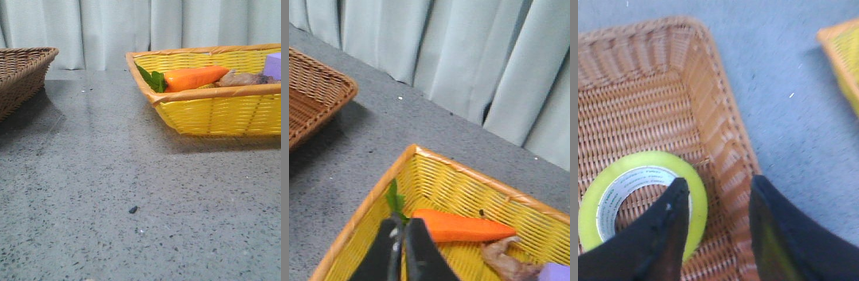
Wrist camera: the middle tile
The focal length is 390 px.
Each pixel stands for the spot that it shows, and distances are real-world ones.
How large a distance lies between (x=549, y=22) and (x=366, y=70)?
0.38m

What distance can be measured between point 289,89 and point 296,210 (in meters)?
0.26

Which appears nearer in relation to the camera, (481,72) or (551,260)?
(551,260)

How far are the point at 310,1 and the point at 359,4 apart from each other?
4.95 inches

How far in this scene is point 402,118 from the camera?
69.9cm

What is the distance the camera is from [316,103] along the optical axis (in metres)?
0.66

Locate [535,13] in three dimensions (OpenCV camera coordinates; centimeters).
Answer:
(14.5, -17.6, 55.2)

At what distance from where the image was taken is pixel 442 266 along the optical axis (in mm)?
84

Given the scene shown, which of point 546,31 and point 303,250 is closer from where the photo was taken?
point 303,250

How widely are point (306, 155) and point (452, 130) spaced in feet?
0.85

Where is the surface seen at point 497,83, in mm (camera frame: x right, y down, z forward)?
(113, -94, 655)

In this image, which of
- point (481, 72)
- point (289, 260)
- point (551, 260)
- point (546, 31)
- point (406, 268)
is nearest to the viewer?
point (406, 268)

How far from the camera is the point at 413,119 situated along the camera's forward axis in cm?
70.5

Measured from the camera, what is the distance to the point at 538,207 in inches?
20.19

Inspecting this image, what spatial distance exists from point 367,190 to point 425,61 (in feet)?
0.97

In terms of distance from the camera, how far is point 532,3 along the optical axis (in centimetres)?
55.2

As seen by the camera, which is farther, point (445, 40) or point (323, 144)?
point (445, 40)

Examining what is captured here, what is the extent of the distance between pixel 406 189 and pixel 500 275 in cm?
16.1

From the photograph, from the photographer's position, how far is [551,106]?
0.66 m

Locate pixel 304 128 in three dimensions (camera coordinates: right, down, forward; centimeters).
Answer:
(-17.7, -1.7, 54.2)

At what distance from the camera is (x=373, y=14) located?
0.71 m

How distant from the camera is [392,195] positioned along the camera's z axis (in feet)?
1.65

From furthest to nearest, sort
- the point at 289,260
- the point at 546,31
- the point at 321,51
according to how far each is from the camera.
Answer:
1. the point at 321,51
2. the point at 546,31
3. the point at 289,260
